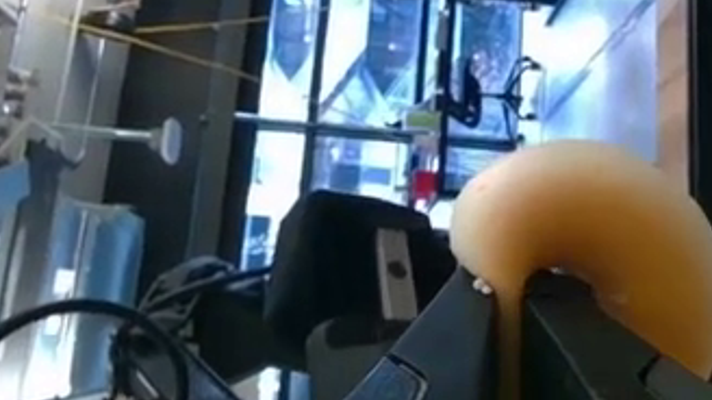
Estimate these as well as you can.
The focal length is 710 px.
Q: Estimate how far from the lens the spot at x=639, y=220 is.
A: It's roughly 0.096m from the lens.
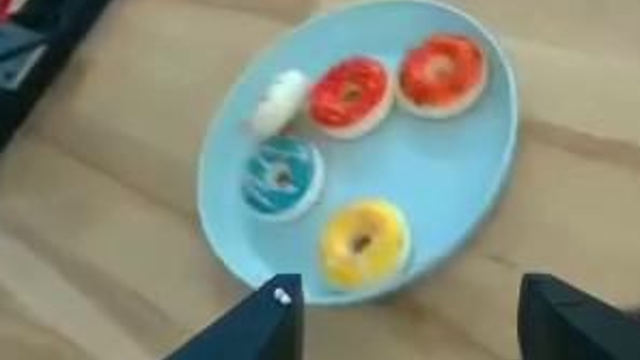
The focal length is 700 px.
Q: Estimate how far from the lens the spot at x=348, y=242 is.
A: It's roughly 0.340m from the lens.
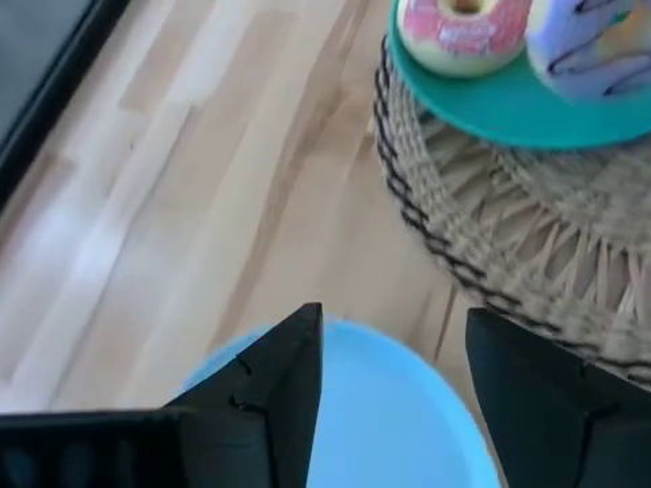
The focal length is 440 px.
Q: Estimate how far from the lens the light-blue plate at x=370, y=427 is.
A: It's roughly 0.230m from the lens.
